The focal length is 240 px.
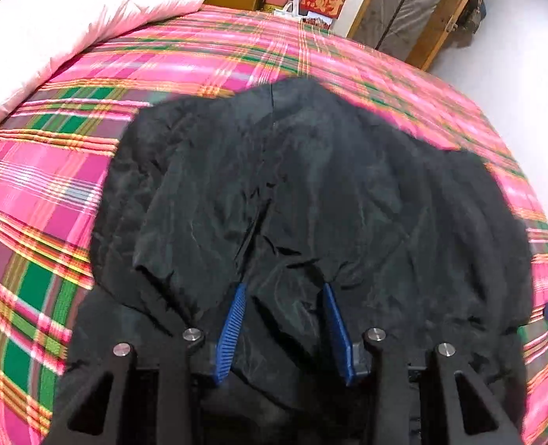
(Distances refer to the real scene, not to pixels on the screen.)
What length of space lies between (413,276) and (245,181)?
0.339ft

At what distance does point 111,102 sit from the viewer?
244 millimetres

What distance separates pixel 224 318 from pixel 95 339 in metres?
0.078

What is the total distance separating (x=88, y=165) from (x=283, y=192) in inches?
8.51

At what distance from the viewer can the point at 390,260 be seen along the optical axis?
114 mm

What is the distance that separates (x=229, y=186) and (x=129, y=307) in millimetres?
80

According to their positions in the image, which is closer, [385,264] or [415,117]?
[385,264]

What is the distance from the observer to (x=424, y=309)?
108 millimetres

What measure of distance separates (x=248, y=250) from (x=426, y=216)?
106 millimetres

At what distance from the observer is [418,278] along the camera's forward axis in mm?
113

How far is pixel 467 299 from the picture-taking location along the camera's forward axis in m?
0.110

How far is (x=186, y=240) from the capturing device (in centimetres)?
10.5

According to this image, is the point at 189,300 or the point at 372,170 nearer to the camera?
the point at 189,300

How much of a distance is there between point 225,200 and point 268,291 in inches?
1.87

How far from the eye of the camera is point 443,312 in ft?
0.354

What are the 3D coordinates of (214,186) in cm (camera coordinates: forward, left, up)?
(11.6, 3.0, 1.8)

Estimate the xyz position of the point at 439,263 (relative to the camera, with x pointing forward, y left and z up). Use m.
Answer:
(0.117, -0.098, -0.024)

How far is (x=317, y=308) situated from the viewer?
0.105 metres

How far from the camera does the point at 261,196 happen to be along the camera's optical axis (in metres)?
0.118

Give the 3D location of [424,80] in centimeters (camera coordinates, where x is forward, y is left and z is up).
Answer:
(72.2, -61.6, 59.4)

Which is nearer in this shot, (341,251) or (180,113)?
(341,251)

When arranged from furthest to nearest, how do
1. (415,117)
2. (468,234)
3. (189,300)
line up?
1. (415,117)
2. (468,234)
3. (189,300)

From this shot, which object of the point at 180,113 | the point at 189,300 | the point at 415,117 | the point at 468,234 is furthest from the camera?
the point at 415,117
